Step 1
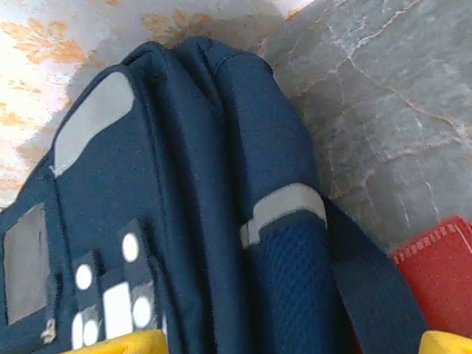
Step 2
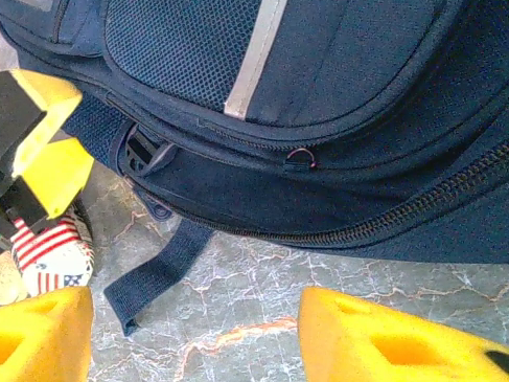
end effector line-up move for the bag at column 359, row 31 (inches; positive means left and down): -2.0, -2.0
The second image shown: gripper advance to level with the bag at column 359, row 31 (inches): 2.5
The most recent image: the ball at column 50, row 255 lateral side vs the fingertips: left
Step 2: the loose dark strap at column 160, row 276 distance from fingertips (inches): 6.7
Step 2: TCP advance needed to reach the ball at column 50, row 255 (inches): 6.5
